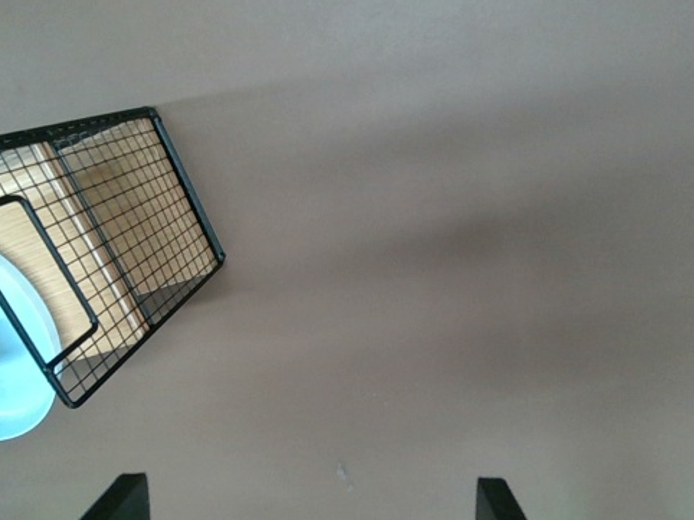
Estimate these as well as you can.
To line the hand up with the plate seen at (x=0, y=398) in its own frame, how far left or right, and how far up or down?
10.8 inches left / 2.4 inches down

